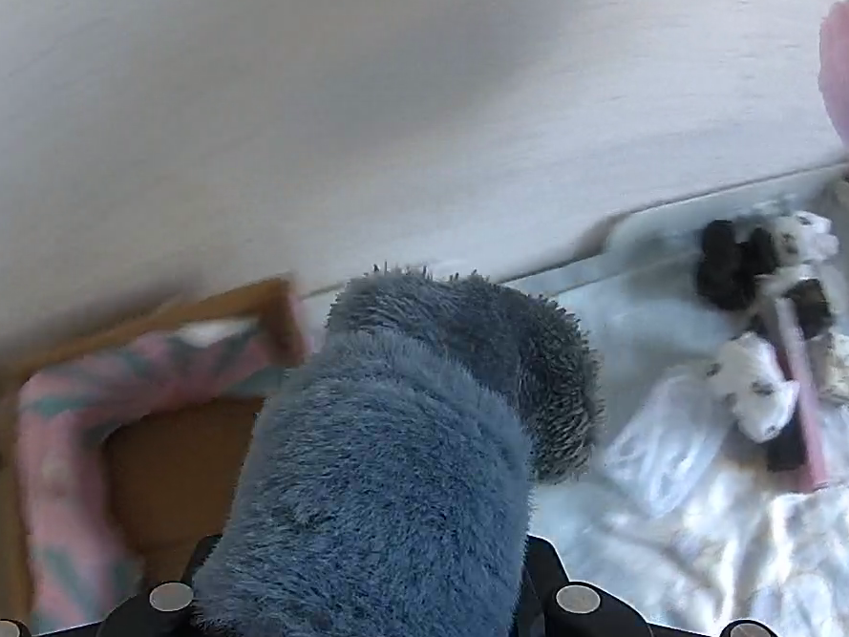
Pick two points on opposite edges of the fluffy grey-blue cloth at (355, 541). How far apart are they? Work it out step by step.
Physical size ≈ 4.7 cm
Edge pixels: (232, 502), (520, 594)
Apparent size = √((520 - 232)² + (594 - 502)²) = 302 px
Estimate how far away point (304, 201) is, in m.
0.280
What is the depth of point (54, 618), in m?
0.252
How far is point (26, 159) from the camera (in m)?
0.207
